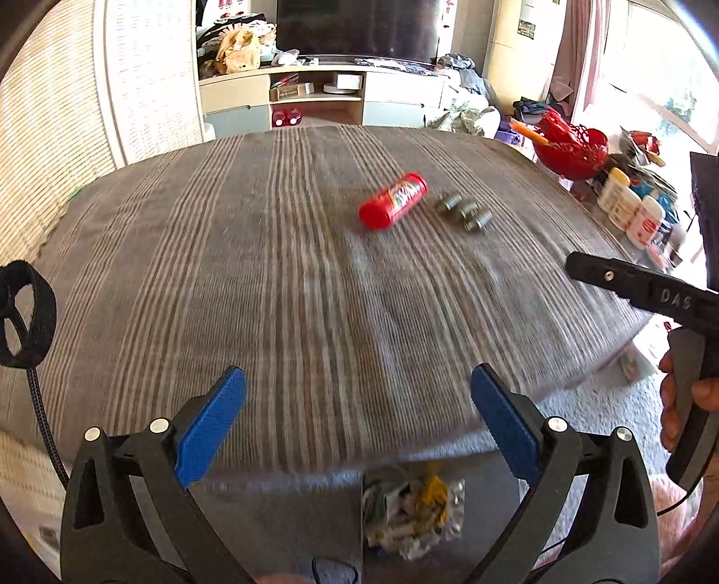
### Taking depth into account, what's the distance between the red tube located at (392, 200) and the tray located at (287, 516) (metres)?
0.518

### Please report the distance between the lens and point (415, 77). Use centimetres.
116.2

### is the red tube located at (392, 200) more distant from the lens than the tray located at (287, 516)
No

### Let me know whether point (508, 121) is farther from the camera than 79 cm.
Yes

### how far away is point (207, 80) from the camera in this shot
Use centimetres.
93.1

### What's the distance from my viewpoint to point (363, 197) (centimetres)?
29.5

